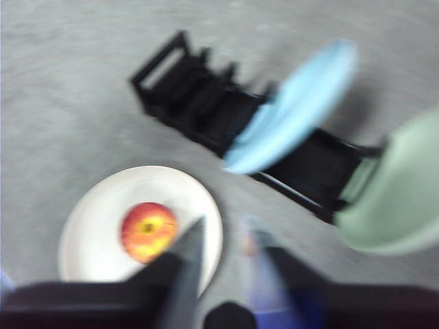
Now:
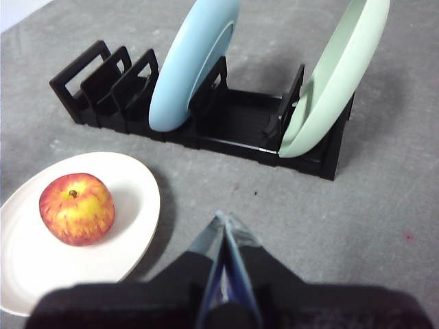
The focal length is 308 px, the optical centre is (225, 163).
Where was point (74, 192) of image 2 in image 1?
[150, 226]
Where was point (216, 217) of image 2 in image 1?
on the gripper
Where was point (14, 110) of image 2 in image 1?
[82, 76]
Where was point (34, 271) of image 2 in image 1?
[107, 271]
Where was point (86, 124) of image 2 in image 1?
[156, 117]
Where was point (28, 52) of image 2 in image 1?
out of view
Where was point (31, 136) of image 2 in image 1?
[100, 116]
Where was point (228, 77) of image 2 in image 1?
hidden
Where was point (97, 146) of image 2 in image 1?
[162, 147]
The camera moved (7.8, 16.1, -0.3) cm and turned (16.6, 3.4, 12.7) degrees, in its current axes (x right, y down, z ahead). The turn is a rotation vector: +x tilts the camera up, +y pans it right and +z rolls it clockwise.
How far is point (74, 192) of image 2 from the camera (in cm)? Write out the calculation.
Same point in image 1: (150, 226)
Lens distortion: small
Without the rotation = (150, 226) rotated by (-16.6, -3.4, -12.7) degrees = (149, 349)
Shift in y = 349 − 192 = 157 px
Pixels from centre = 349 − 163 = 186 px
Depth = (focal length × move down − pixels from centre × move ahead) / shift = (308 × 16.1 − 186 × (-0.3)) / 157 = (4958.8 − (-55.8)) / 157 = 5014.6 / 157 = 31.9 cm
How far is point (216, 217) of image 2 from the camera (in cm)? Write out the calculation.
Same point in image 1: it moves with the camera, so can't triangulate
Depth by eye ≈ 12.6 cm
